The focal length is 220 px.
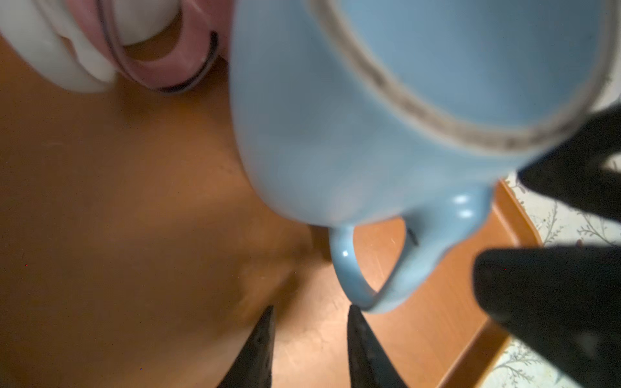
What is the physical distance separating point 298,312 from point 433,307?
9.0cm

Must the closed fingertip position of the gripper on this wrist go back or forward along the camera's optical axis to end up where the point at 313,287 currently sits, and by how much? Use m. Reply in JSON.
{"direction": "forward", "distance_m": 0.032}

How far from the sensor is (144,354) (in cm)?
10.6

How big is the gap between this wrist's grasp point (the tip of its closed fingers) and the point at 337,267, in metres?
0.026

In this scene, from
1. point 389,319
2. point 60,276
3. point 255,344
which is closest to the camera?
point 255,344

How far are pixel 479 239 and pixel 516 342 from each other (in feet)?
0.261

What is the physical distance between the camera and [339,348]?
5.01 inches

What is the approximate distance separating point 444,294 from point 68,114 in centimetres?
23.2

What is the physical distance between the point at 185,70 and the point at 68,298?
0.374 feet

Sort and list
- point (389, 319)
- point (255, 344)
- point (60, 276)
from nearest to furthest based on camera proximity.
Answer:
1. point (255, 344)
2. point (60, 276)
3. point (389, 319)

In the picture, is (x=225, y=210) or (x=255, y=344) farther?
(x=225, y=210)

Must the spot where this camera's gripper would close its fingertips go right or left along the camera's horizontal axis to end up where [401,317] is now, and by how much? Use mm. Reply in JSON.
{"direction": "right", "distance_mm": 58}

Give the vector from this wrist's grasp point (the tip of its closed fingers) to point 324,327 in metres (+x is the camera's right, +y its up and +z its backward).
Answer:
(0.009, -0.021, -0.032)

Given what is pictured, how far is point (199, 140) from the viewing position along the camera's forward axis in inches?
4.61

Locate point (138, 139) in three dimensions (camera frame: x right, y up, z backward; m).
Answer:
(-0.088, 0.026, -0.111)

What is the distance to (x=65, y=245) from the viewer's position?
0.334 ft

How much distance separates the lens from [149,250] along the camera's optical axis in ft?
0.358

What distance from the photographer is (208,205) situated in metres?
0.116

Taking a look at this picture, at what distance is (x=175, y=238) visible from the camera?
0.368ft

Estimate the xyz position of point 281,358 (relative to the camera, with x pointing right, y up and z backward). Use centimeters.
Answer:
(-1.6, -8.4, -12.0)

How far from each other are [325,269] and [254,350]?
6.5 centimetres

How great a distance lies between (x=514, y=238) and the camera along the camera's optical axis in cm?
16.0

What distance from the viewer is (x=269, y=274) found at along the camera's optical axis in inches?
4.78

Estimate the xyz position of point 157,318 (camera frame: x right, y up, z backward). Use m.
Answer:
(-0.077, -0.058, -0.108)

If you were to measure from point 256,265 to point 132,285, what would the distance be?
59 mm

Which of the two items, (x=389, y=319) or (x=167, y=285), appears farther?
(x=389, y=319)

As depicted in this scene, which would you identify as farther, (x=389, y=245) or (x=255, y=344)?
(x=389, y=245)
